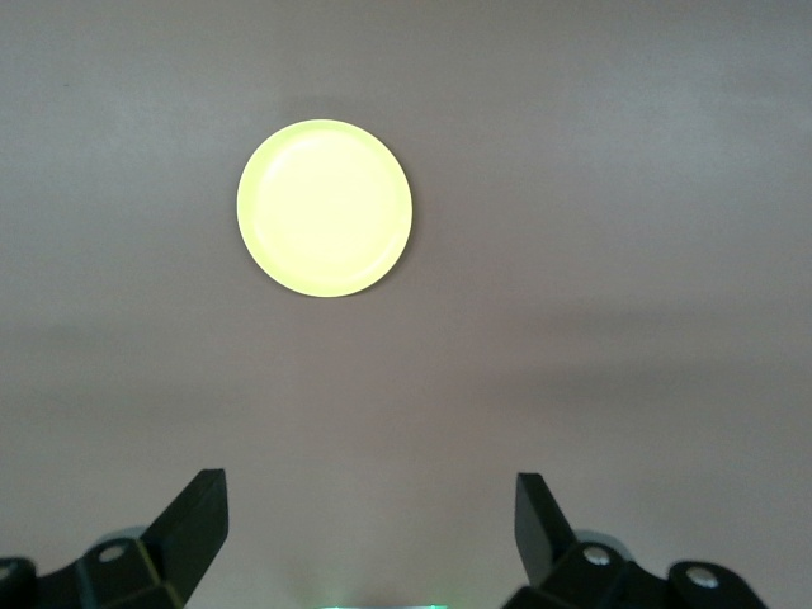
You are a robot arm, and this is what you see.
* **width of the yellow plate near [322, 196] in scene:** 18.6 centimetres
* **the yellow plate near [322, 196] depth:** 53.1 centimetres
